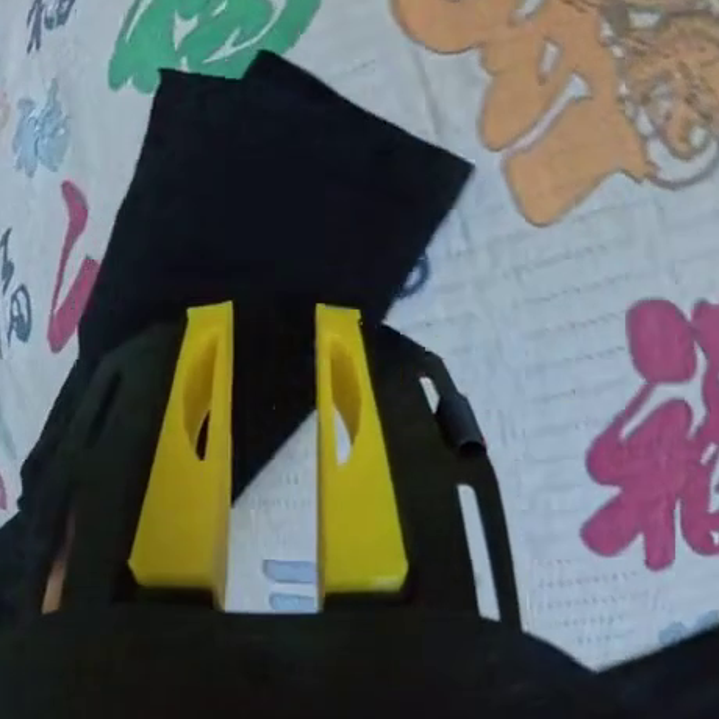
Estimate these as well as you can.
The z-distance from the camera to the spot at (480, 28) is 13.8 centimetres.
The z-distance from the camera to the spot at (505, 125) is 14.5 centimetres.
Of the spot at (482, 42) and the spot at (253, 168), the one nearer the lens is the spot at (482, 42).
